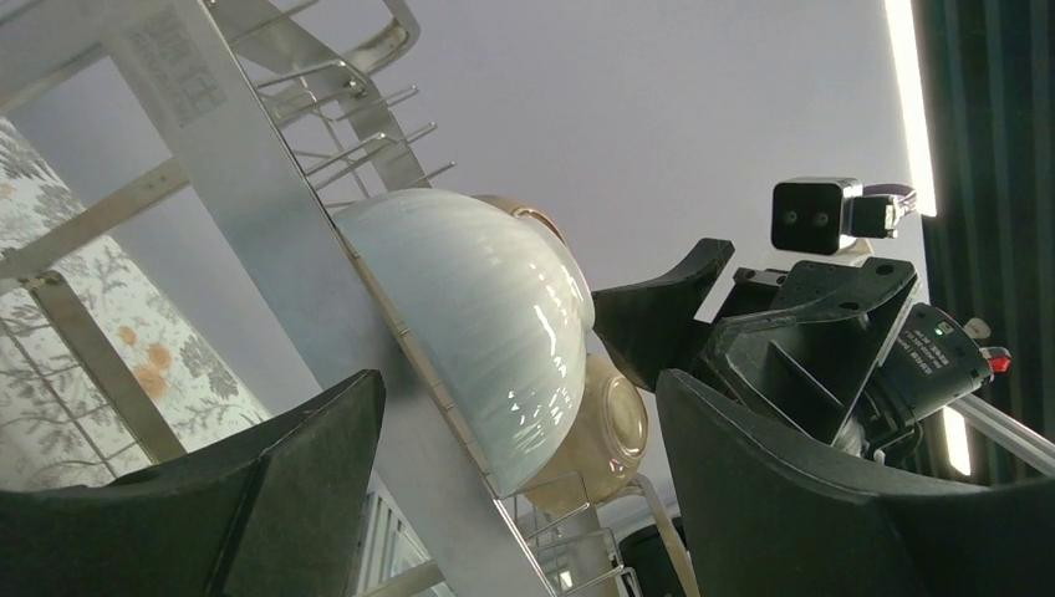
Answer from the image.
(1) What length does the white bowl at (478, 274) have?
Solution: 96 millimeters
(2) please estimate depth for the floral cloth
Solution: 437 millimeters
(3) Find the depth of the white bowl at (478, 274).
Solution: 163 millimeters
